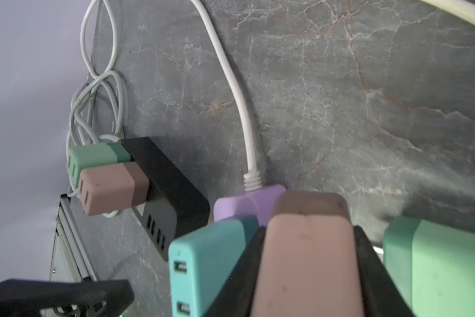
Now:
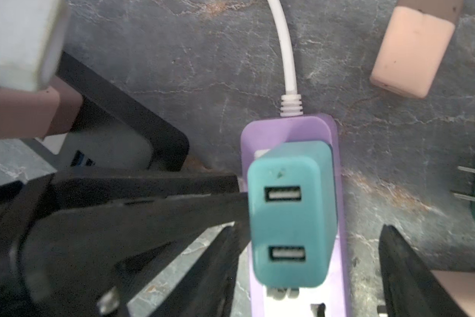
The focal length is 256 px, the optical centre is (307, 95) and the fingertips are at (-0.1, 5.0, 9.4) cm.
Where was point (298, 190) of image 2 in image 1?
[185, 264]
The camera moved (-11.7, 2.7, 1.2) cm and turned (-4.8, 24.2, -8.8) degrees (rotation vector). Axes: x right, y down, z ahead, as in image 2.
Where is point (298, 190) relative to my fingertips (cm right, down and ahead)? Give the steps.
Match in image 1: (185, 264)
Lens distortion: small
With the camera's turn undone = (185, 264) rotated by (4.8, -24.2, 8.8) degrees = (-17, 258)
Disparity in x = -17 − 298 = -315 px
Pixels from centre = -17 − 307 = -324 px
Depth = (focal length × move right − pixels from centre × move ahead) ÷ disparity = (256 × (-11.7) − (-324) × 1.2) ÷ (-315) = (-2995.2 − (-388.8)) ÷ (-315) = -2606.4 ÷ (-315) = 8.3 cm
Right of the camera ≈ -0.3 cm
Down from the camera ≈ 2.9 cm
From the fingertips = (right, down, depth) − fingertips = (-0.3, 2.9, 8.3) − (-0.1, 5.0, 9.4) = (-0.2, -2.1, -1.1) cm
Between the fingers? no
